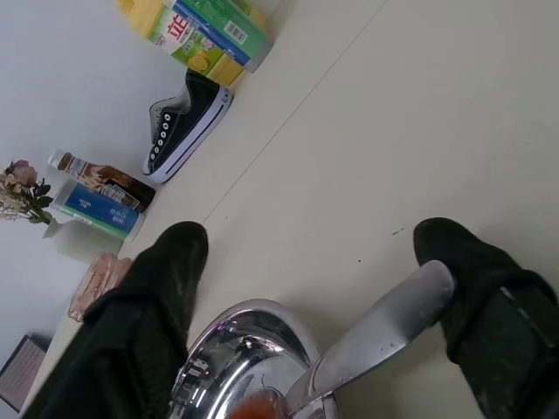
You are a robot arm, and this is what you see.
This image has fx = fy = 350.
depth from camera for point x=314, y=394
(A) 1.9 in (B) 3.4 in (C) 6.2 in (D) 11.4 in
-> B
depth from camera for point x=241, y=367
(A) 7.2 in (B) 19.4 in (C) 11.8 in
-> A
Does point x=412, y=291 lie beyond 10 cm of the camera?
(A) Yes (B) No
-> B
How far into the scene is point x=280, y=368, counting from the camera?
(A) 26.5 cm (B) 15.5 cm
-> B
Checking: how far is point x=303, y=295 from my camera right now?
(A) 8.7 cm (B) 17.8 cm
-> B
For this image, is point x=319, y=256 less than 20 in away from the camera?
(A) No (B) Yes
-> B
